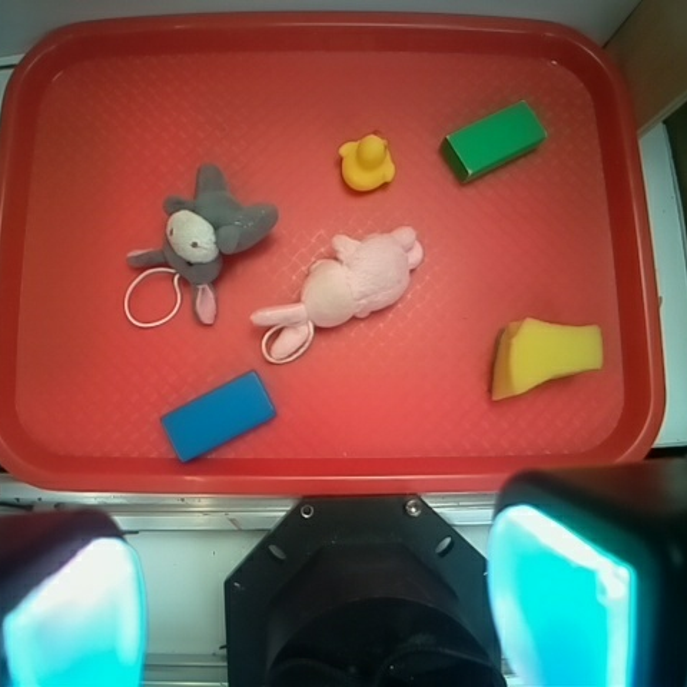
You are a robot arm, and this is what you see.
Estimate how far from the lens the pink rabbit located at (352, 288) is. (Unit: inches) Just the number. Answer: 10.0
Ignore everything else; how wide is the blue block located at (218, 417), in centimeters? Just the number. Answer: 2.8
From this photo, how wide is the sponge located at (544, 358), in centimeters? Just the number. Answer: 3.7
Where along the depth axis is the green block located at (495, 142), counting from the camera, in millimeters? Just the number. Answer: 281
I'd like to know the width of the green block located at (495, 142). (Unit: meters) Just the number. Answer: 0.031
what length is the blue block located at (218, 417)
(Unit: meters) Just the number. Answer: 0.059
